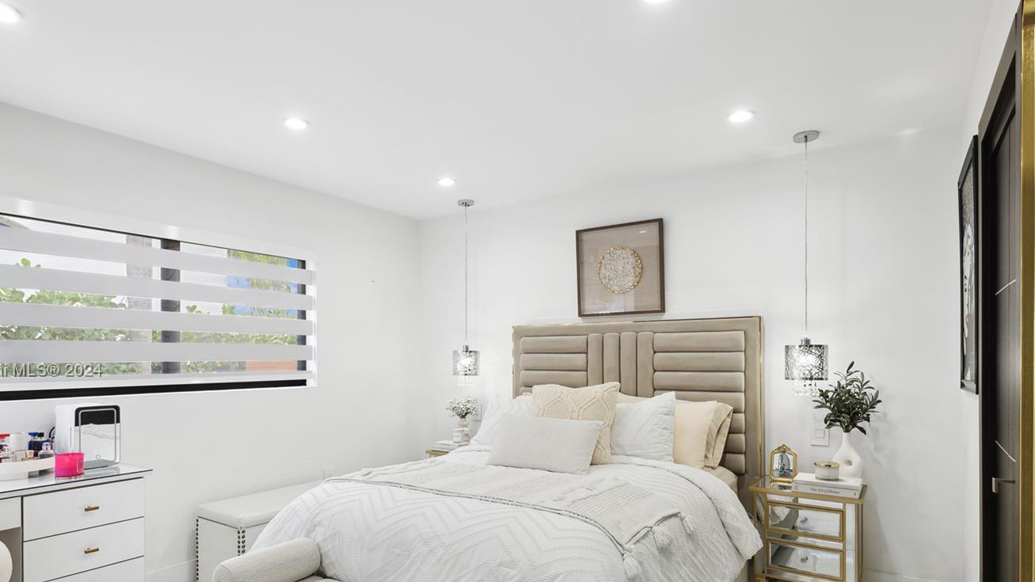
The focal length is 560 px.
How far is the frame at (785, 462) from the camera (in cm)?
311.4
